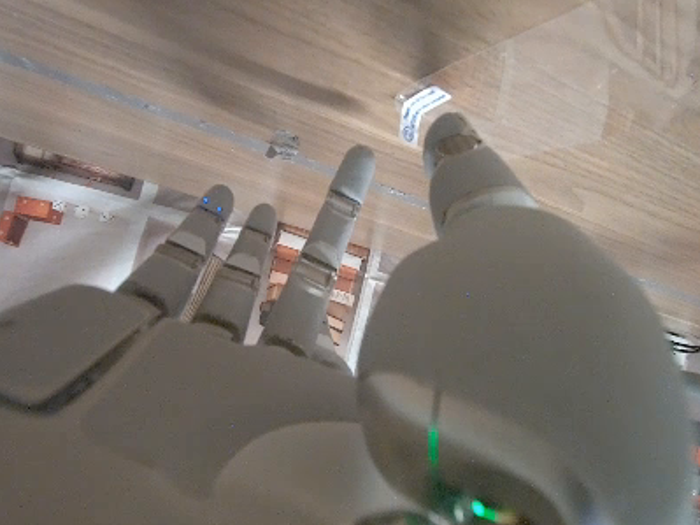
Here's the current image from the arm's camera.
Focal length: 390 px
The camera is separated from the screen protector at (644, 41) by 0.108 m.
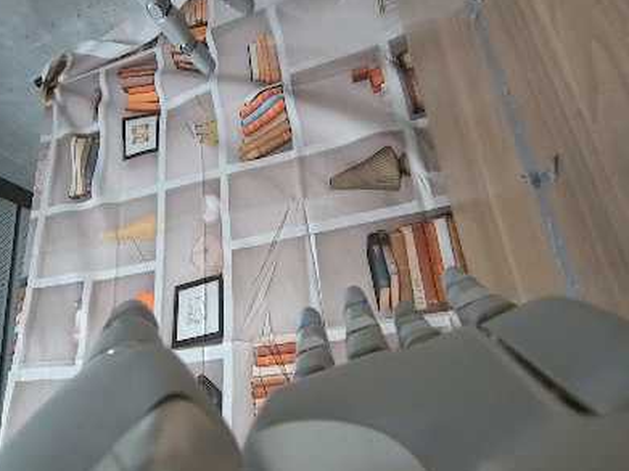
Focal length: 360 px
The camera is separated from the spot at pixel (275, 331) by 0.572 m.
